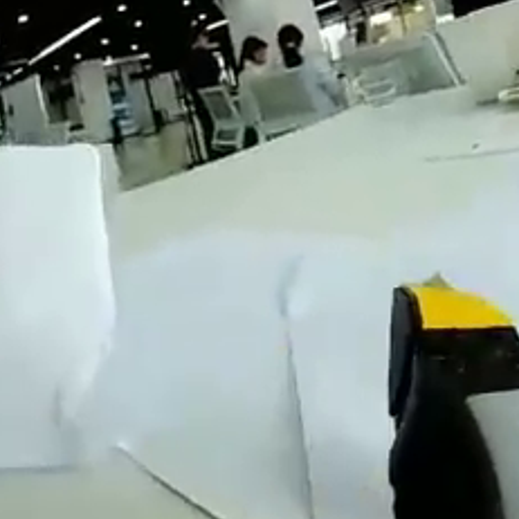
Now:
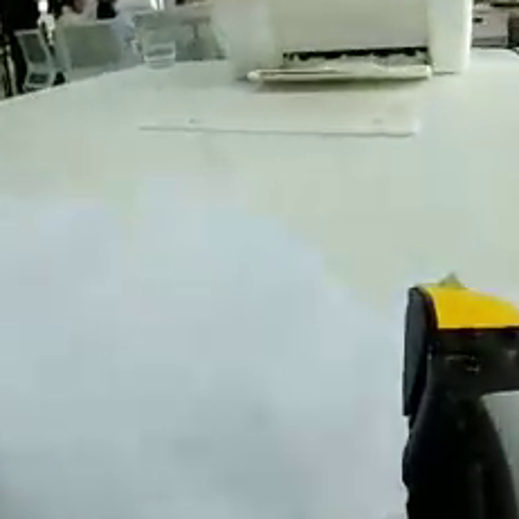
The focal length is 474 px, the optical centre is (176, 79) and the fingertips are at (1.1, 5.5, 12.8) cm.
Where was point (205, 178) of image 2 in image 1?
[514, 194]
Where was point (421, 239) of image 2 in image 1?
out of view
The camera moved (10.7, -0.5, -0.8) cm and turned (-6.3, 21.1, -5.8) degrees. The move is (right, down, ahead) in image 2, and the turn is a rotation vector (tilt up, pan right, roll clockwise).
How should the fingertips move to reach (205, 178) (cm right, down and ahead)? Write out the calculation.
In image 1: (514, 194)
Lens distortion: too large to triangulate
Depth by eye: about 34.2 cm
Right of the camera: about 2.1 cm
Down from the camera: about 7.3 cm
Offset = (right, down, depth) - fingertips = (2.1, 7.3, 34.2) - (1.1, 5.5, 12.8) = (1.0, 1.8, 21.4) cm
Is that point where the fingertips would close? no
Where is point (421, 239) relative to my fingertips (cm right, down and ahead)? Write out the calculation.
In image 1: out of view, so can't triangulate
Depth by eye: about 20.3 cm
Right of the camera: about 12.1 cm
Down from the camera: about 8.0 cm
Offset = (right, down, depth) - fingertips = (12.1, 8.0, 20.3) - (1.1, 5.5, 12.8) = (11.0, 2.5, 7.5) cm
Is that point where the fingertips would close? no
